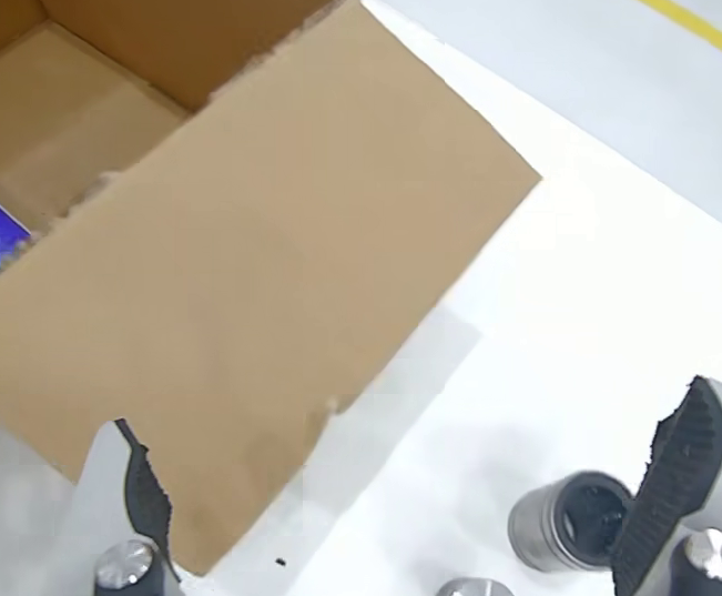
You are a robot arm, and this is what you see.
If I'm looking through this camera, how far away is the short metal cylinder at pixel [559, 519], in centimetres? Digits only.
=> 24.2
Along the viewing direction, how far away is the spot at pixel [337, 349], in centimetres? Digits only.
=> 20.6
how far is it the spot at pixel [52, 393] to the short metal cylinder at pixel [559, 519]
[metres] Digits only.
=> 0.221
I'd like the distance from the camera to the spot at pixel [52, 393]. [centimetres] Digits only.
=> 18.2
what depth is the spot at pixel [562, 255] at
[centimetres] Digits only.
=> 40.0
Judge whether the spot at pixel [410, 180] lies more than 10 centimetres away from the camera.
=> yes
